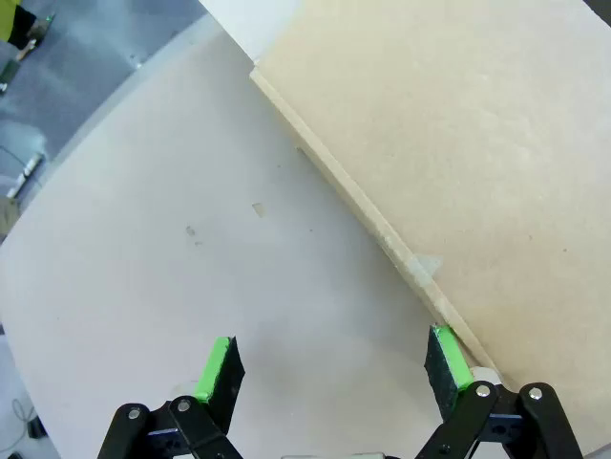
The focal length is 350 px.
The distance from the camera to the point at (51,231) comes out to 30.3 centimetres.
The depth at the point at (194,13) is 132.3 centimetres.
The range from the camera to the point at (323,70) is 13.5 centimetres.
The vector from the point at (218,243) to the point at (194,13) has a length of 154.6 centimetres.
The estimated distance from the point at (163,374) to the point at (51,231) is 20.1 centimetres.
